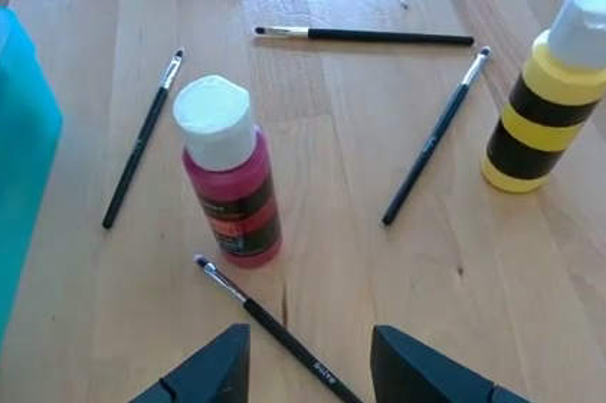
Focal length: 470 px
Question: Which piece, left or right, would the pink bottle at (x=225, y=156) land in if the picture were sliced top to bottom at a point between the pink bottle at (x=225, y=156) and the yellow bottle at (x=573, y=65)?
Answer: left

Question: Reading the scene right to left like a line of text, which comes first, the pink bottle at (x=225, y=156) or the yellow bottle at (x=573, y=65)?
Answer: the yellow bottle

